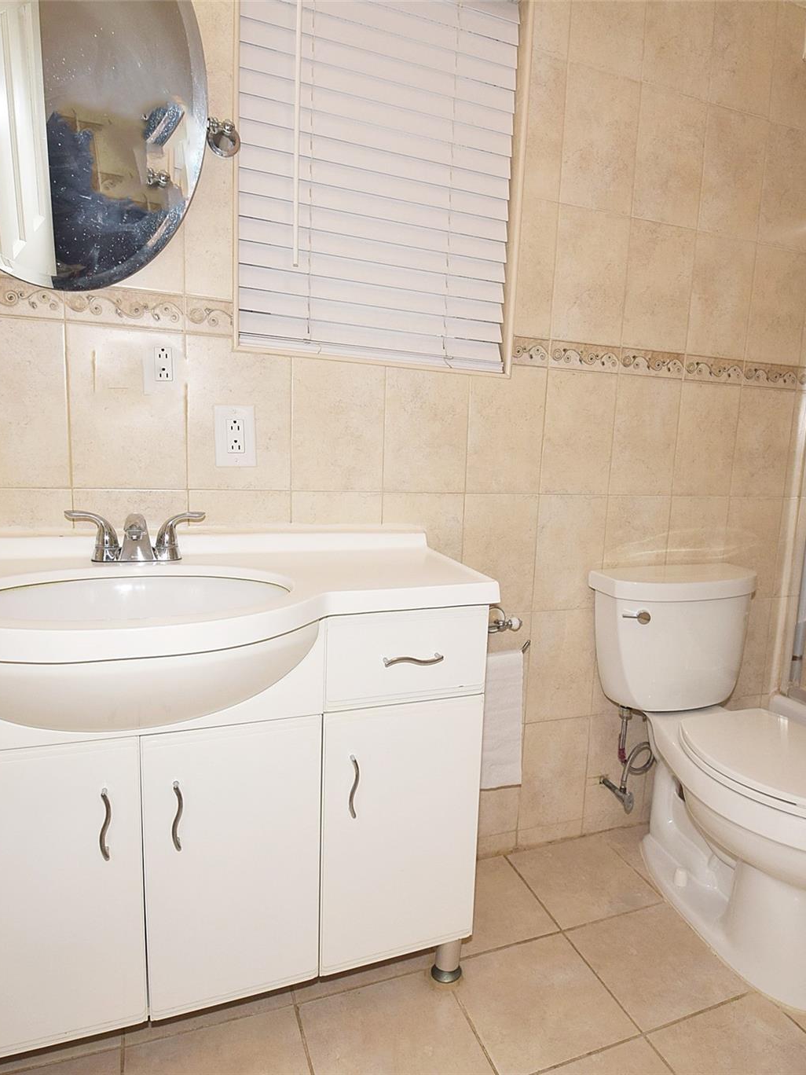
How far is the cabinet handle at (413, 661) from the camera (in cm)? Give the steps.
Opposite edges: (383, 663), (444, 658)
Real size ≈ 11.0 cm
Size in the image = sqrt((444 - 383)^2 + (663 - 658)^2) = 61 px
Focal length ≈ 670 px
Distance = focal length * real size / size in the image = 670 * 11.0 / 61 = 120.8 cm
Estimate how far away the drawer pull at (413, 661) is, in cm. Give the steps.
Opposite edges: (383, 663), (444, 658)
Real size ≈ 11.0 cm
Size in the image = sqrt((444 - 383)^2 + (663 - 658)^2) = 61 px
Distance = focal length * real size / size in the image = 670 * 11.0 / 61 = 120.8 cm
